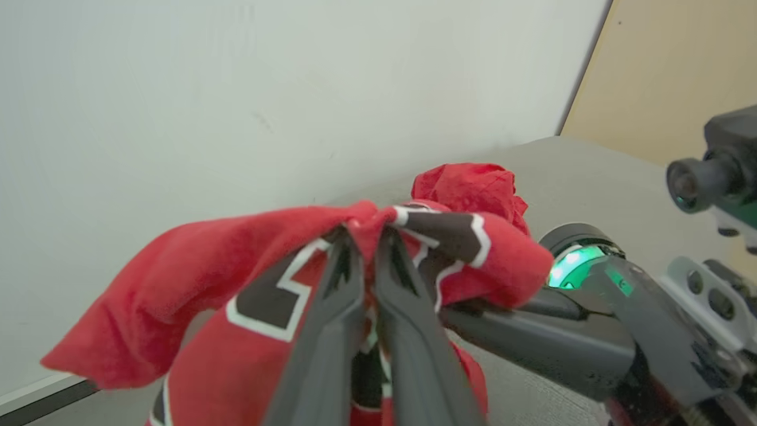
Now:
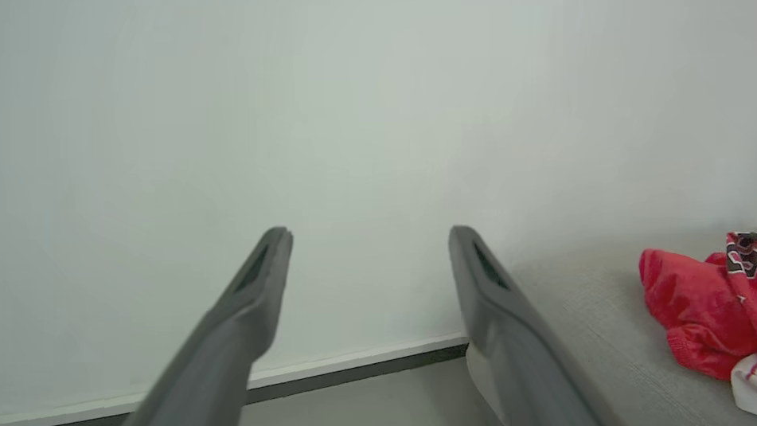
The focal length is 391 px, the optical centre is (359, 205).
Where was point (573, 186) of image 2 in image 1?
[360, 136]
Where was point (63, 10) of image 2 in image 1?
out of view
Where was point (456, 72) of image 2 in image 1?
[210, 19]
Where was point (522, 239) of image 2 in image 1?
[320, 192]
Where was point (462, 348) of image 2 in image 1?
hidden
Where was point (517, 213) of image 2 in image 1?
[311, 168]
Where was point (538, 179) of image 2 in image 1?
[325, 132]
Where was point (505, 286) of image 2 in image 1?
on the gripper
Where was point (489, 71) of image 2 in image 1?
[249, 19]
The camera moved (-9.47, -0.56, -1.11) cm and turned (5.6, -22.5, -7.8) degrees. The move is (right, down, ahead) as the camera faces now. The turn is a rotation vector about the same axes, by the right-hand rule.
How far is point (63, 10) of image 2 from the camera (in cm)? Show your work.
In image 1: out of view, so can't triangulate
Depth ≈ 38.4 cm
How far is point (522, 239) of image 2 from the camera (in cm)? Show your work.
In image 1: (320, 192)
Lens distortion: small
Corrected for the turn = (320, 192) rotated by (-5.6, 22.5, 7.8) degrees = (476, 236)
Shift in x = 476 - 522 = -46 px
Pixels from centre = 476 - 359 = 117 px
Depth = (focal length · move right - pixels from centre · move ahead) / shift = (391 · (-9.47) - 117 · (-1.11)) / (-46) = (-3702.77 - (-129.87)) / (-46) = -3572.9 / (-46) = 77.7 cm
